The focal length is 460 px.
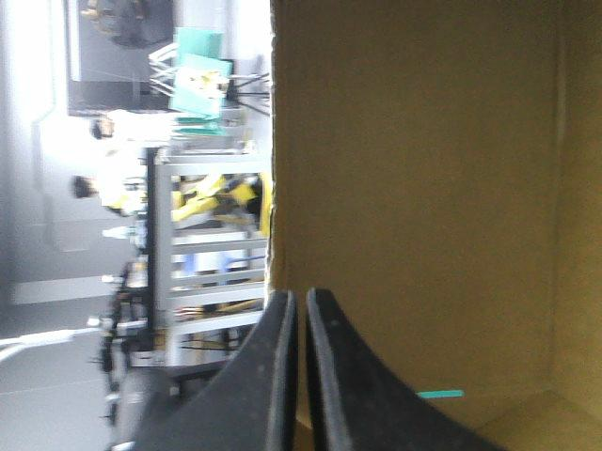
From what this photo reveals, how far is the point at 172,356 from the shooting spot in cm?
187.3

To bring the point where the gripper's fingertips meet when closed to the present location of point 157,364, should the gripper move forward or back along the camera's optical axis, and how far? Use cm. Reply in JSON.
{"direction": "forward", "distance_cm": 172.6}

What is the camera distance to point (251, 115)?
4028 millimetres

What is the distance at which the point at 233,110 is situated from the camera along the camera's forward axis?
395.6cm

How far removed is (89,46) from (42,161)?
110.8 centimetres

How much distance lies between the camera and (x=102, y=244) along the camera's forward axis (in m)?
4.426

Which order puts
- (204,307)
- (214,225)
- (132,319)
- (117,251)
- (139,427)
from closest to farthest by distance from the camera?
(139,427) → (132,319) → (204,307) → (214,225) → (117,251)

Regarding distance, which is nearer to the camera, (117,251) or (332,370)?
(332,370)

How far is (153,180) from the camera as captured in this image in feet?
5.987

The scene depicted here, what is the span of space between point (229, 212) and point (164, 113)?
0.959 m

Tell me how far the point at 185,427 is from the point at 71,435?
370.6cm

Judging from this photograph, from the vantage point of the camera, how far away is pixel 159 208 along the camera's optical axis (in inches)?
72.84

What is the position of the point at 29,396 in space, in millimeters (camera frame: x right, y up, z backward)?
(-1970, -1431, -3461)

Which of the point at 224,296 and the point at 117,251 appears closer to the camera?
the point at 224,296

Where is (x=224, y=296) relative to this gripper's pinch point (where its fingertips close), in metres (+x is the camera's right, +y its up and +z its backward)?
(-0.344, -0.411, -2.064)

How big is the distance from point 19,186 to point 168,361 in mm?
3153

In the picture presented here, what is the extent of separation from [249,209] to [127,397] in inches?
83.45

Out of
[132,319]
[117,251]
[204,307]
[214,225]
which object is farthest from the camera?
[117,251]

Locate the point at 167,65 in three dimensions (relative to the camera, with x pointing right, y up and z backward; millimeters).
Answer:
(-991, 1054, -3587)

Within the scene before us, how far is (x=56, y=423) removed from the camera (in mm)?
3204

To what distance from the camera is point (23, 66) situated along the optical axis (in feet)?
13.142

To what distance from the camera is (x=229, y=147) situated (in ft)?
12.853

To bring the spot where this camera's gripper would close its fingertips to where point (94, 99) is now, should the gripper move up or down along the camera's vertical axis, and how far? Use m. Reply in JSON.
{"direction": "up", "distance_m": 0.920}

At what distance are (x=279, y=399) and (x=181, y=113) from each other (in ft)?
11.451

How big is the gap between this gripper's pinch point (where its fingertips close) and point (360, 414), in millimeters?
54

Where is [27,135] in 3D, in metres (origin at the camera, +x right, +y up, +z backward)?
(-2.360, 0.585, -4.118)
